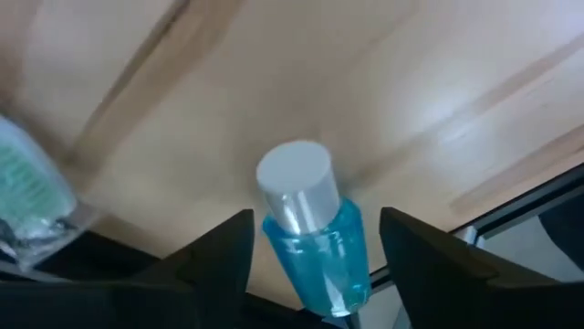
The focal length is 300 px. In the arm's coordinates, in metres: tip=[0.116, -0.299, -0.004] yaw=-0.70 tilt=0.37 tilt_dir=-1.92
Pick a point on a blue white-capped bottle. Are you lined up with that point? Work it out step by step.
Blue white-capped bottle: at (311, 226)
Where the gripper would land: (321, 219)
Offset right in the picture ≈ -0.007 m
Offset up in the picture ≈ 0.014 m (measured parallel to the ground, though from here the point appears below the landing spot)
Picture right, in the arm's axes = (cos(yaw), sin(yaw)) = (cos(-0.70), sin(-0.70)) = (0.765, -0.644)
Picture up, in the arm's axes = (-sin(yaw), cos(yaw)) = (0.644, 0.765)
Move = offset right × picture right + offset up × picture up = -0.007 × (0.765, -0.644) + 0.014 × (0.644, 0.765) = (0.004, 0.015) m
Goal = tip + move = (0.116, -0.299) + (0.004, 0.015) = (0.120, -0.284) m
Distance to move = √(0.004² + 0.015²) = 0.016 m
Lined up (within 0.02 m)? 0.016 < 0.02, so yes
